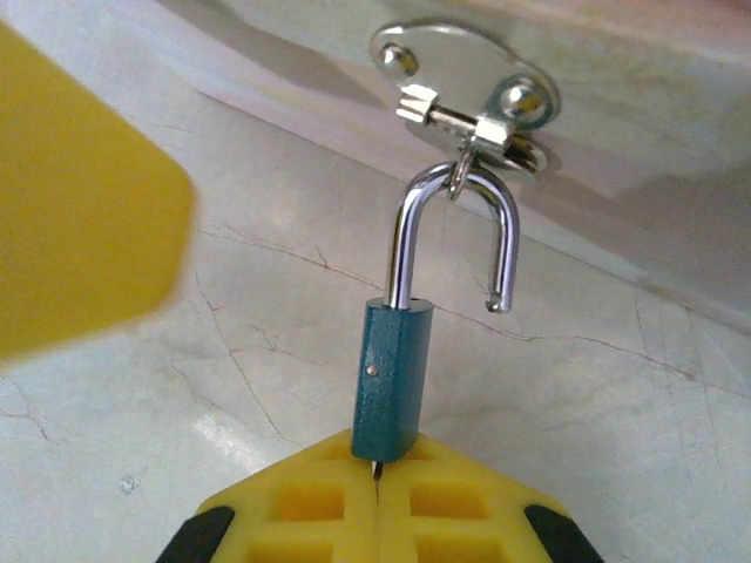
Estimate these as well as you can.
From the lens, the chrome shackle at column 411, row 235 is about 2.8 inches away.
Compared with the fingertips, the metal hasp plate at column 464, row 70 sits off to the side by 0.4 inches to the right.
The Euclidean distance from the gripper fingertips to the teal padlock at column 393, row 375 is 1.2 inches.
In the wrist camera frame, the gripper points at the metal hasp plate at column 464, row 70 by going up.
